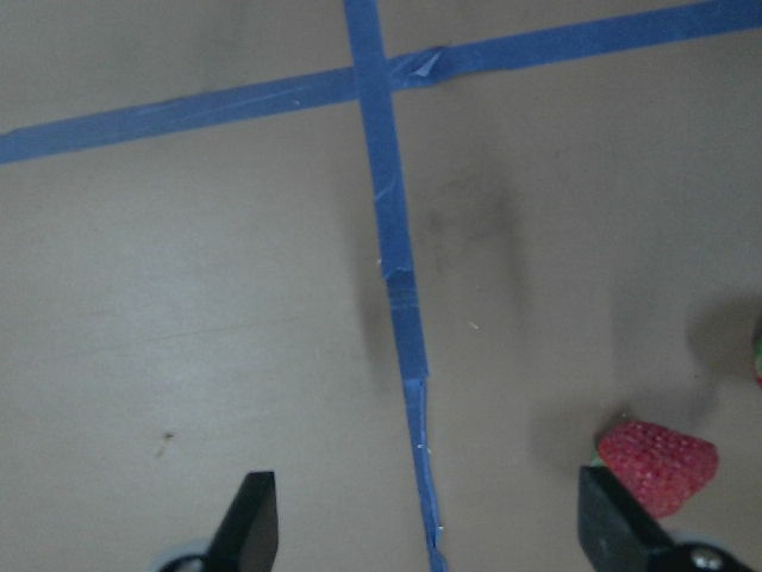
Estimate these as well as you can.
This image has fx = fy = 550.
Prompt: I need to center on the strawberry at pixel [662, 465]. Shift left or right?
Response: Right

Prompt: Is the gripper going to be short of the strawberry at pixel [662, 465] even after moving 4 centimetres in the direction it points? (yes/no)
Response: No

